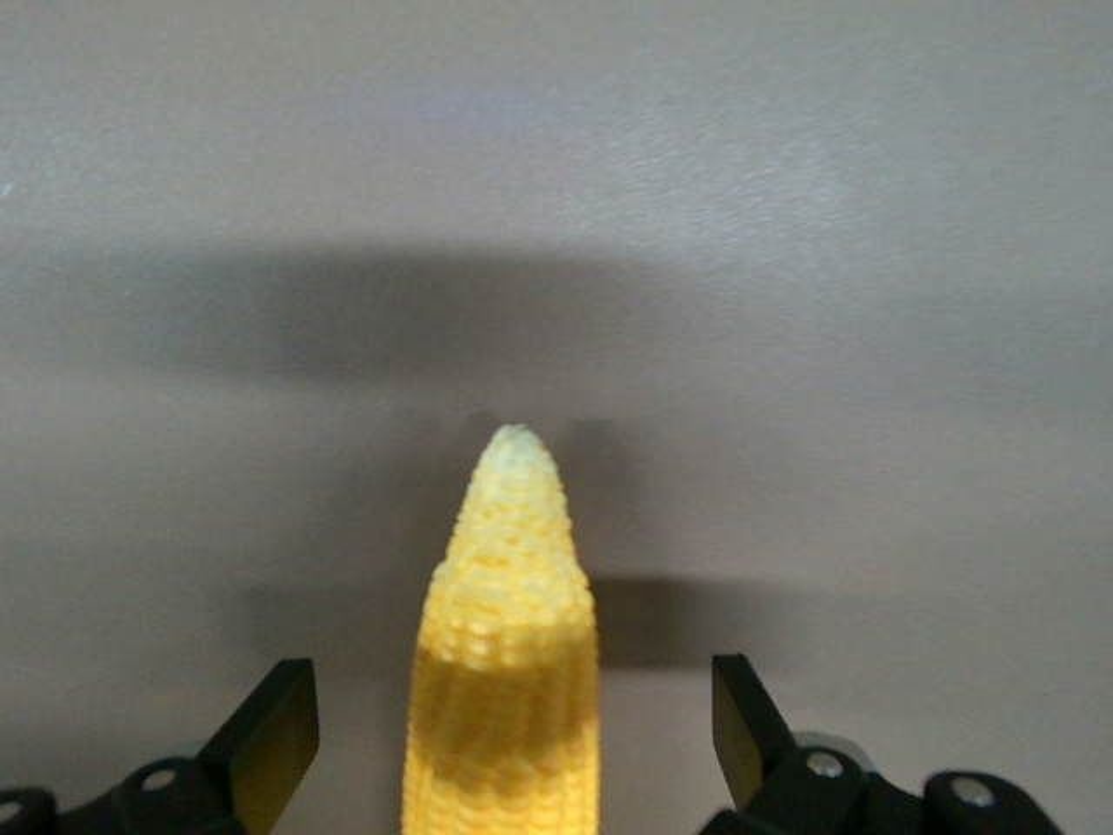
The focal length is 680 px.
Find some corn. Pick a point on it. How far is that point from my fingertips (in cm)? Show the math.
Where the fingertips would meet: pixel (516, 665), depth ≈ 16.4 cm
Corn: pixel (505, 688), depth ≈ 13.2 cm
Forward = object depth - fingertip depth = 13.2 - 16.4 = -3.2 cm
Right of the fingertips ≈ 0.0 cm
Down from the fingertips ≈ -0.7 cm
Straight-line distance = √(forward² + right² + down²) = √((-3.2)² + 0.0² + (-0.7)²) = 3.3 cm
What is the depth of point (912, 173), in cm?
14.8
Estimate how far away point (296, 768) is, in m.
0.14
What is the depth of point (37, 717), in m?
0.19
